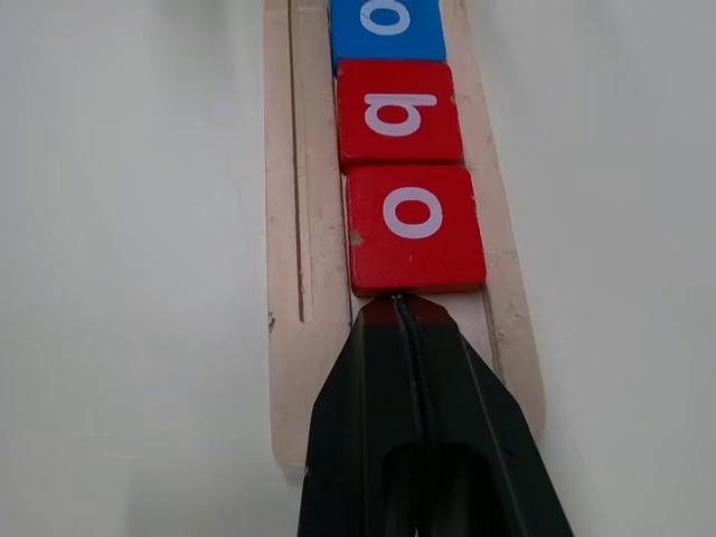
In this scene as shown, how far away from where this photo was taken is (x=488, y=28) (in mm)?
145

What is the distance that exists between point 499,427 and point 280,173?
0.267ft

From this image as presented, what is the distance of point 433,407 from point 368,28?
0.342 feet

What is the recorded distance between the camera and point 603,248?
4.94 inches

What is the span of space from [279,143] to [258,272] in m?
0.04

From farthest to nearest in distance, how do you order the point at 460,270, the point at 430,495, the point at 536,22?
the point at 536,22 → the point at 460,270 → the point at 430,495

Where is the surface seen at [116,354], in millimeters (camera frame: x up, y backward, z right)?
(-22, -111, -59)

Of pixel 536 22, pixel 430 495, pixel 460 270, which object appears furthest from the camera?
pixel 536 22

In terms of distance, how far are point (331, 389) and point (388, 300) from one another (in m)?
0.03

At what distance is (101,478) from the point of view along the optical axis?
0.10 m

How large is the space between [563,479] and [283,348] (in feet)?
0.25

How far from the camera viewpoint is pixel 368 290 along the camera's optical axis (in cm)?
10.0

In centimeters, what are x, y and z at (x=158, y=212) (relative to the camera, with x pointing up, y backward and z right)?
(1.6, -12.2, -5.4)

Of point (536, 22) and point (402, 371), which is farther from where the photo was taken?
point (536, 22)

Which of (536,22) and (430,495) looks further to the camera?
(536,22)

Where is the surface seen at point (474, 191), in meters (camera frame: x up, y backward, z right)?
(0.020, -0.116, 0.032)

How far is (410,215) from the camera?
0.10 meters

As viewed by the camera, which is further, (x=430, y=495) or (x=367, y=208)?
(x=367, y=208)

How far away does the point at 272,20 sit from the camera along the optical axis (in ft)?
0.43

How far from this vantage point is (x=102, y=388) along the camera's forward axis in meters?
0.11

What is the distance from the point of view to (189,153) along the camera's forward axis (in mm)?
127

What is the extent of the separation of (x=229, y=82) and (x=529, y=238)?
0.329 ft

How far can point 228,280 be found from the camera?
116 mm
